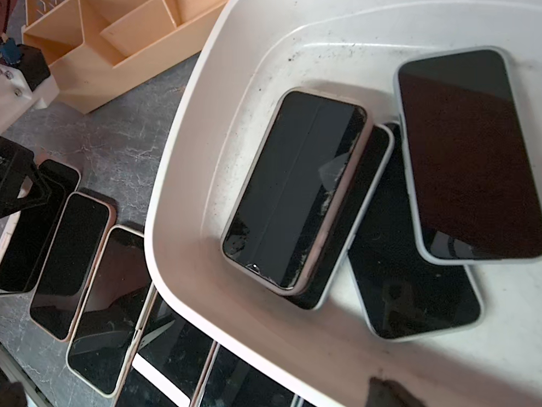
Operator: Tell me if the off-white storage box at (190,102) is beyond 8 inches from the camera. Reply YES or NO.
Robot: YES
Operator: depth from camera for the point at (227,44)
[inches] A rough figure will do.
Robot: ~13 inches
Operator: please estimate depth for the point at (421,213)
[inches] A rough figure will do.
Robot: ~12 inches
Operator: Is the point at (451,225) further away from the camera than the point at (84,373)? Reply YES or NO.
Robot: NO
Operator: Depth of the point at (214,78) from the viewer? [inches] A rough figure will do.
Robot: ~13 inches
Operator: Are the camera and the point at (238,393) separated by more than 5 inches? Reply YES or NO.
Robot: YES
Operator: How far is the point at (452,44) from where the picture was taken? [inches] A rough figure will do.
Robot: ~13 inches
Operator: Distance from the point at (238,393) to the off-white storage box at (190,102)? [inches] A rough figure will do.
Robot: ~9 inches
